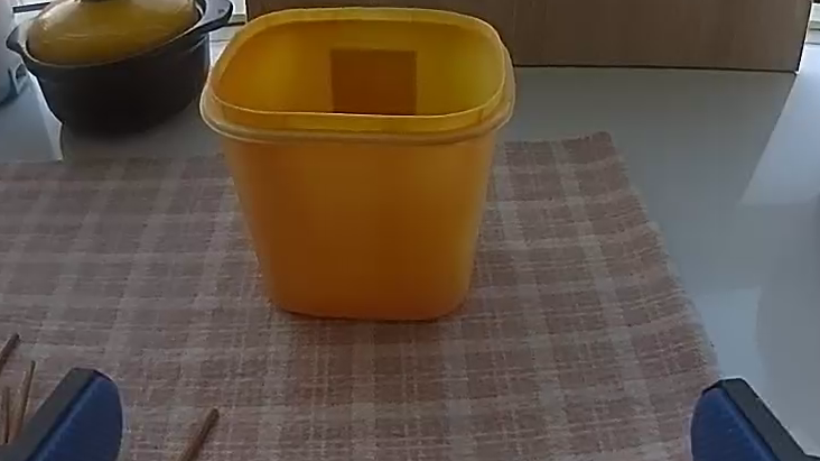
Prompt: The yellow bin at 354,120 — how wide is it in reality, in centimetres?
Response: 12.2 cm

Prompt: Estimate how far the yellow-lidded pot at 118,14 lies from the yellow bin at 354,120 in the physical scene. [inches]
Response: 12.3 in

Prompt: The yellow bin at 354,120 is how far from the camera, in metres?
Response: 0.293 m

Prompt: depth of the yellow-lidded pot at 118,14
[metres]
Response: 0.505 m

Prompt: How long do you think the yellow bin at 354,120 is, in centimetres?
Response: 17.4 cm

